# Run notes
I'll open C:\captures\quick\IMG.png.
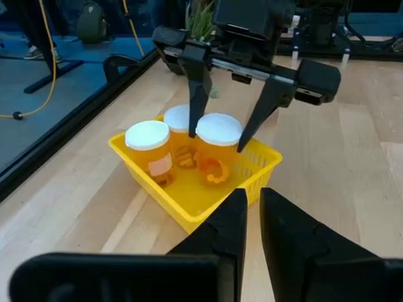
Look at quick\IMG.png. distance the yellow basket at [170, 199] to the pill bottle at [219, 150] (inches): 3.0
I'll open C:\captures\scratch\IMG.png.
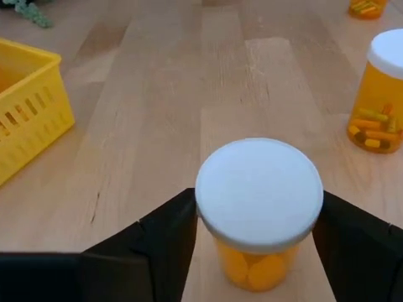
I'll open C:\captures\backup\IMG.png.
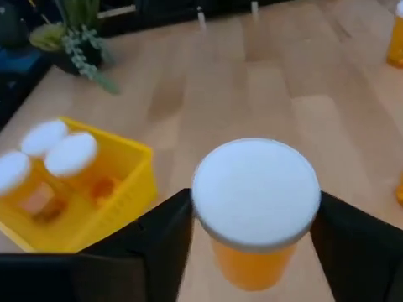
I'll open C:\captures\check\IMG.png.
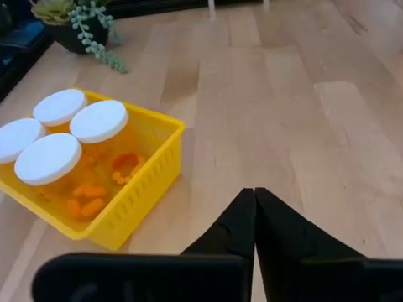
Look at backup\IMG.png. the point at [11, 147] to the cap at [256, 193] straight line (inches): 16.4
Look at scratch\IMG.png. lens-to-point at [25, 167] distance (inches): 8.1
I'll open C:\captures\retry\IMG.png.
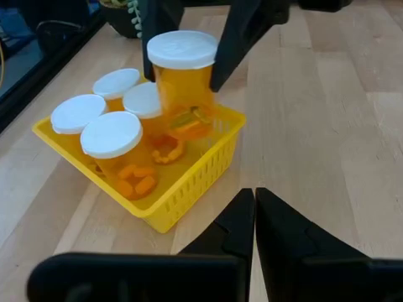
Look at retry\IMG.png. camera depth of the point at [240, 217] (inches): 3.0
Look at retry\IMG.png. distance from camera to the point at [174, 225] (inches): 8.7
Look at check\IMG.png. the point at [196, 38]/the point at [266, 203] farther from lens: point at [196, 38]
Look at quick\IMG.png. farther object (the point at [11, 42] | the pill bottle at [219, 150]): point at [11, 42]
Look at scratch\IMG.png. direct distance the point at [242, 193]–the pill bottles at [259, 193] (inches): 0.2
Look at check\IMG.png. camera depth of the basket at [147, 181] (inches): 8.0
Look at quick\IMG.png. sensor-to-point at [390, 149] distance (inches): 13.2
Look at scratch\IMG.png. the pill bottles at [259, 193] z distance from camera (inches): 3.6
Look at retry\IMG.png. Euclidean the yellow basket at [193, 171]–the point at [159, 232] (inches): 2.6
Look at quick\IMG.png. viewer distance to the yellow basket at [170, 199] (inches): 9.2
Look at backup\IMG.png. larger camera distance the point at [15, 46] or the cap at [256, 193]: point at [15, 46]
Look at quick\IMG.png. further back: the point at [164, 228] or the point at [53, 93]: point at [53, 93]
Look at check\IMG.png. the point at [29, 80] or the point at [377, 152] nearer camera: point at [377, 152]
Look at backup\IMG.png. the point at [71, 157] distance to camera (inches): 9.3
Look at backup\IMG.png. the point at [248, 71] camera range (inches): 15.3
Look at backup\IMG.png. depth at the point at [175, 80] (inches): 16.4
